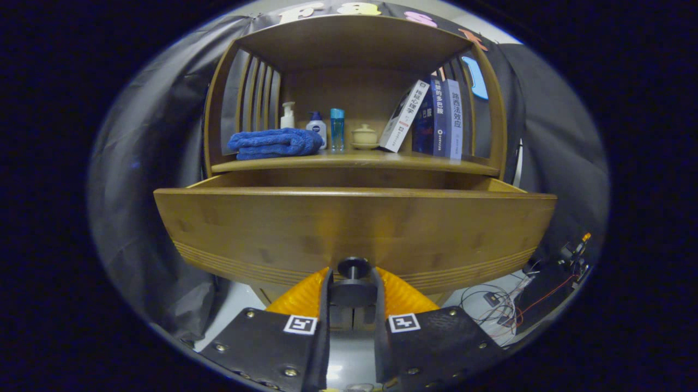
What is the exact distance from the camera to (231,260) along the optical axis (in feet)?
0.495

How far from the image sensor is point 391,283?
114 mm

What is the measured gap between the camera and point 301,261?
0.144m

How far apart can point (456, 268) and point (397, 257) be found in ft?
0.234

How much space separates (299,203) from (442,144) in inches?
16.10

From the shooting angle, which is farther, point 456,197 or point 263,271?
point 263,271

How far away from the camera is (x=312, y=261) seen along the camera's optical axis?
144 mm

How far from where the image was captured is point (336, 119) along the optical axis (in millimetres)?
447

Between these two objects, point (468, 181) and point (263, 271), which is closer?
point (263, 271)

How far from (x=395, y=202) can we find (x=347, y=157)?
172 millimetres

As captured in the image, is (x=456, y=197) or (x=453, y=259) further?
(x=453, y=259)

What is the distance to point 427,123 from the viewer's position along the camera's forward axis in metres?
0.405

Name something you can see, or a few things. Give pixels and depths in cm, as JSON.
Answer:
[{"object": "folded blue towel", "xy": [275, 142], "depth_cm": 28.2}, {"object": "lidded cup", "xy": [364, 136], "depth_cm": 45.1}, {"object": "countertop", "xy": [355, 159], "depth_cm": 24.4}, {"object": "drawer", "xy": [355, 228], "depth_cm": 13.0}]

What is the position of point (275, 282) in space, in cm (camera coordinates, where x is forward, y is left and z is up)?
(15.4, 8.0, -9.3)

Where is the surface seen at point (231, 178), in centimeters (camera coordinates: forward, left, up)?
(27.7, 22.8, 5.3)

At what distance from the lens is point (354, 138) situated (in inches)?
18.53

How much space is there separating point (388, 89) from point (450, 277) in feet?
2.068

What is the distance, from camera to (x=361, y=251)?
13.8cm
